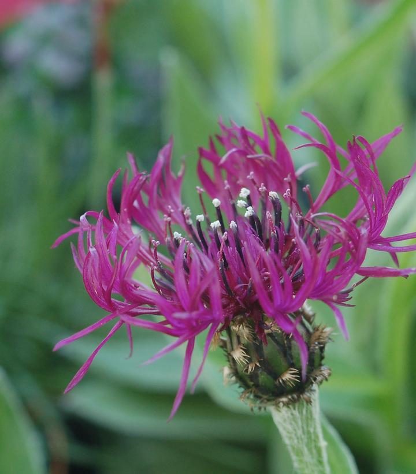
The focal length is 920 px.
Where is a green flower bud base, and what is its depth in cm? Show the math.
Location: (274, 361)
Edges: (228, 364), (323, 359)
Size in the image = √((323 − 228)² + (364 − 359)²) = 95 px
Actual size ≈ 1.4 cm
Distance from the camera = focal length × actual size ÷ size in the image = 920 × 1.4 ÷ 95 = 13.6 cm
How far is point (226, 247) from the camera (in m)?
0.143
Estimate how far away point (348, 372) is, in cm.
18.6
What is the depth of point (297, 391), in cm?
13.6
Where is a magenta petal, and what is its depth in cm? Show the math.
Location: (183, 377)
Edges: (169, 421), (193, 338)
Size in the image = √((193 − 169)² + (421 − 338)²) = 86 px
Actual size ≈ 1.2 cm
Distance from the camera = focal length × actual size ÷ size in the image = 920 × 1.2 ÷ 86 = 12.8 cm
